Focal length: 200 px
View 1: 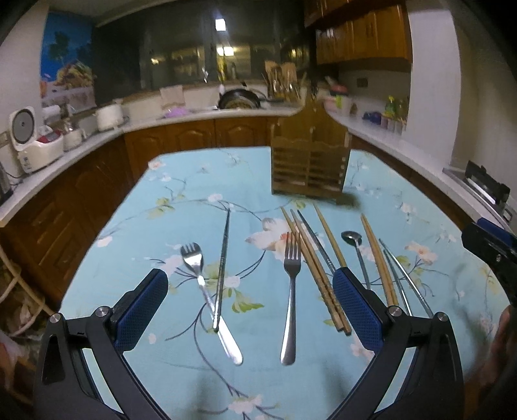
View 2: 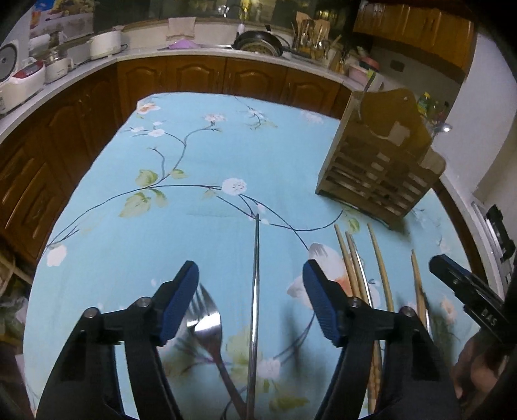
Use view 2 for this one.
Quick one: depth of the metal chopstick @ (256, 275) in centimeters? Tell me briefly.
17.7 cm, roughly.

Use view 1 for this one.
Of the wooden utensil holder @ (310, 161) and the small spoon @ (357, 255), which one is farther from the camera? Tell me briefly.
The wooden utensil holder is further away.

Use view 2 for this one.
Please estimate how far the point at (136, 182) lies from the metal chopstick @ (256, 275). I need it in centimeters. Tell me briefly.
Straight line: 17.9 cm.

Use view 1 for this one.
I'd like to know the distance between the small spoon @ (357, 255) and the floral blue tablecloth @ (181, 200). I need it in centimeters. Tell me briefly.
Just about 33.2 cm.

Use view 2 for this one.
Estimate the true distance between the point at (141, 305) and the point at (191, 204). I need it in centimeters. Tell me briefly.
approx 15.5 cm

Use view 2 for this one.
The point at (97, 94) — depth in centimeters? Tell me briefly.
Depth: 71.7 cm.

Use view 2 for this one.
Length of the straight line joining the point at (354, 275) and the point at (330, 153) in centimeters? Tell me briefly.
Roughly 15.5 cm in a straight line.

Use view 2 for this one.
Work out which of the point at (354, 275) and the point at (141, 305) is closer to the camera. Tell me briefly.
The point at (141, 305) is the nearer one.

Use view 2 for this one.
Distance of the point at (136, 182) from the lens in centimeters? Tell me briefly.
Roughly 21.8 cm.

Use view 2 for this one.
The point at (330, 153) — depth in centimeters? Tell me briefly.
The point at (330, 153) sits about 23.9 cm away.

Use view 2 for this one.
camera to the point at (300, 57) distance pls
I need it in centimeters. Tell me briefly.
The depth is 106.2 cm.

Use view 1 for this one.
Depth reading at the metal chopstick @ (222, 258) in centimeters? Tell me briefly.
Roughly 26.0 cm.

